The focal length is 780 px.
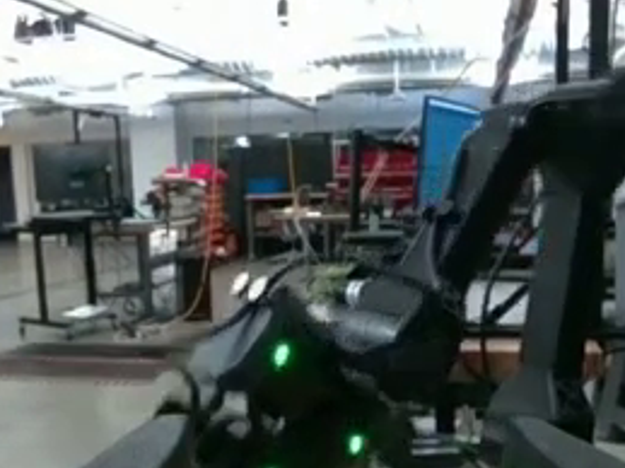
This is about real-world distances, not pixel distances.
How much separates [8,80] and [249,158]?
1.80m

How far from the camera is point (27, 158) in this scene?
19.106 ft

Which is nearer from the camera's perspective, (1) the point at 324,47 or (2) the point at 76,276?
(1) the point at 324,47

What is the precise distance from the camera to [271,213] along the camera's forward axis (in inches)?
226.21

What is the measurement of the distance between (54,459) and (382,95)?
11.662 feet

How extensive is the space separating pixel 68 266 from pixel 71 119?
1.24m

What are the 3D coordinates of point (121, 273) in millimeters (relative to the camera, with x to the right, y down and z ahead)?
(-1525, 323, 6209)

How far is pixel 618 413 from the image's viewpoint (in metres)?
2.01

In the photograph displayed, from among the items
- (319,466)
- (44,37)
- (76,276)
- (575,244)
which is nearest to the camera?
(319,466)

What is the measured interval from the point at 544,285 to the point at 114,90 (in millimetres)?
5587

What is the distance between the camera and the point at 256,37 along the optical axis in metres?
5.67

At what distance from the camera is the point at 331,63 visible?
569.6 cm

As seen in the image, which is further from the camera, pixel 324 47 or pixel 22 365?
pixel 324 47

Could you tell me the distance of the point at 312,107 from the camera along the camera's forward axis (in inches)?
227.92

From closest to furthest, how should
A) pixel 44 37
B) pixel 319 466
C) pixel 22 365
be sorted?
pixel 319 466 → pixel 22 365 → pixel 44 37

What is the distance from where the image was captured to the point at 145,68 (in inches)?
226.29

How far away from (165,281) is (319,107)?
178.7cm

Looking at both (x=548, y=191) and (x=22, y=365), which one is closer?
(x=548, y=191)

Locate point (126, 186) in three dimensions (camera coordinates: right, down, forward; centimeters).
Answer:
(-138.7, -34.2, 585.5)

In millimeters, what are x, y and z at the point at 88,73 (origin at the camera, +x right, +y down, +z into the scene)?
(-1618, -1143, 5722)

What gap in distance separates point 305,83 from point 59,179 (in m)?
1.92

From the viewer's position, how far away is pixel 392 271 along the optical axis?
0.51 meters

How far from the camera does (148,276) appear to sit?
594.6cm
